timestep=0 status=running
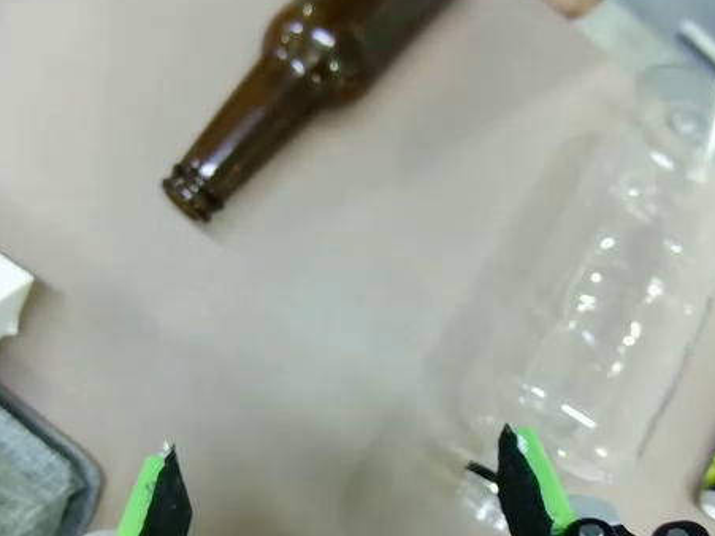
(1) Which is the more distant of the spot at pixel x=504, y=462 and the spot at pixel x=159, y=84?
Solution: spot at pixel x=159, y=84
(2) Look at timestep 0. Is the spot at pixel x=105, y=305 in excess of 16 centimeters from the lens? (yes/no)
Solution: yes
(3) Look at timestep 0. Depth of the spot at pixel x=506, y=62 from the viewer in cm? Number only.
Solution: 30
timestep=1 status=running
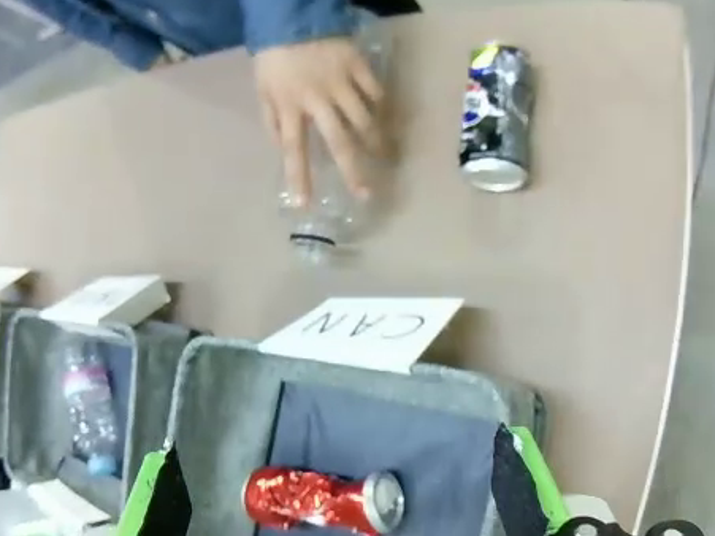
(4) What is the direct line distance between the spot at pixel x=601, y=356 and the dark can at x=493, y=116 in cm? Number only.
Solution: 20
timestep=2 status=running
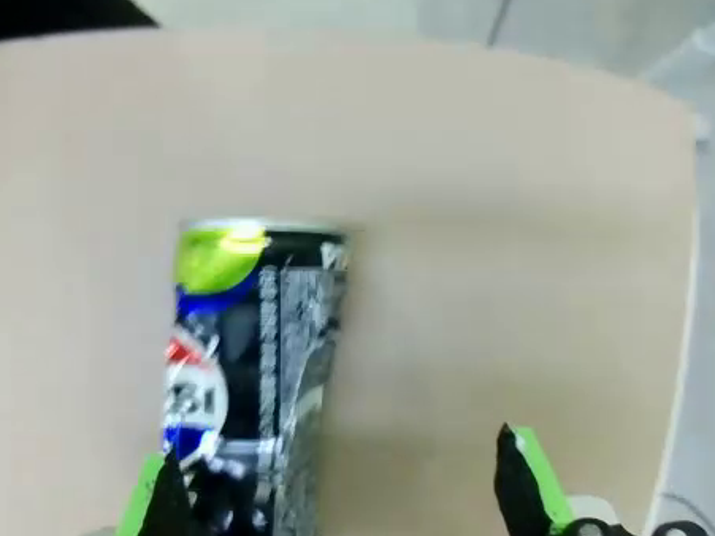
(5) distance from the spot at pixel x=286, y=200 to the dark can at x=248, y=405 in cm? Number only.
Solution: 8
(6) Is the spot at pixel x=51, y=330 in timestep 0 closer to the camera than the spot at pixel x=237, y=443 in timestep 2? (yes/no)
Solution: no
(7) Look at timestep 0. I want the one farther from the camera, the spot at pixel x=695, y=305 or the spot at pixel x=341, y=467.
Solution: spot at pixel x=695, y=305
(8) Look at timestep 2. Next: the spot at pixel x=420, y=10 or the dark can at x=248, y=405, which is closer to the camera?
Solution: dark can at x=248, y=405
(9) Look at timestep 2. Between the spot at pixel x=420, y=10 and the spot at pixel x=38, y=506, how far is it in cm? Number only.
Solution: 111
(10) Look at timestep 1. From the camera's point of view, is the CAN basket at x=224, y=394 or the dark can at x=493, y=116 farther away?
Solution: CAN basket
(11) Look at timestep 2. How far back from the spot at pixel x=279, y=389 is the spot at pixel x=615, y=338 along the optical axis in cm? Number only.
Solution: 4
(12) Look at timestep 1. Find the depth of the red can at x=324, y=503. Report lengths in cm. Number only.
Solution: 42
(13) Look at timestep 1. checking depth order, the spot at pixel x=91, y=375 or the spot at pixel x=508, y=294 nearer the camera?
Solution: spot at pixel x=508, y=294
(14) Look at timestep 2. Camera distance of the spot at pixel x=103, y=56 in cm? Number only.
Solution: 21
